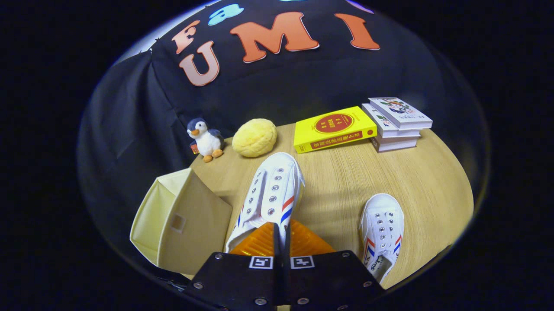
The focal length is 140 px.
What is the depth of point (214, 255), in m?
0.06
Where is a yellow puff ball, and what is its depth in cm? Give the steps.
Pixel: (254, 137)
Endpoints: (233, 138), (277, 138)
Size in the image = 277 − 233 = 44 px
True size ≈ 15.4 cm
Distance = focal length × true size / size in the image = 140 × 15.4 / 44 = 49.0 cm
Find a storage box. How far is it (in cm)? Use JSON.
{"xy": [181, 220], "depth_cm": 18.3}
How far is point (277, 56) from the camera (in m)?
0.46
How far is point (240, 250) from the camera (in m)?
0.08
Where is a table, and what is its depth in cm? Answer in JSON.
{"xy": [346, 181], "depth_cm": 31.6}
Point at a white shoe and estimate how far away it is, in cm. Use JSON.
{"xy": [270, 194], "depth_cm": 15.4}
